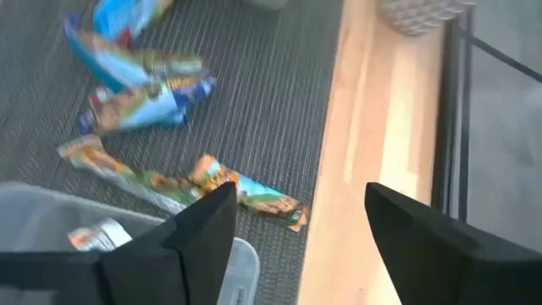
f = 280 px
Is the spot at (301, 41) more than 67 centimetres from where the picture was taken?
nope

